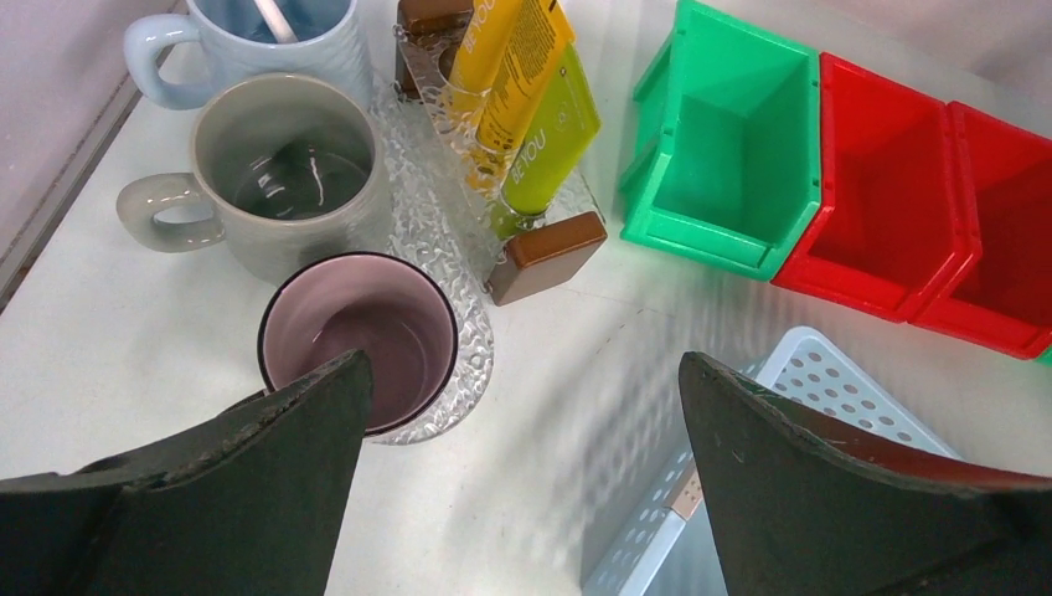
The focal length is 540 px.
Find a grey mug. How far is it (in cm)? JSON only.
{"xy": [283, 104], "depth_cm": 29.6}
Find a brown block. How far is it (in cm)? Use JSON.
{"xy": [550, 251], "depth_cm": 29.9}
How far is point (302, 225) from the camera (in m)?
0.258
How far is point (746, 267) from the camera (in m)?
0.387
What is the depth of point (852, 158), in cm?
48.5
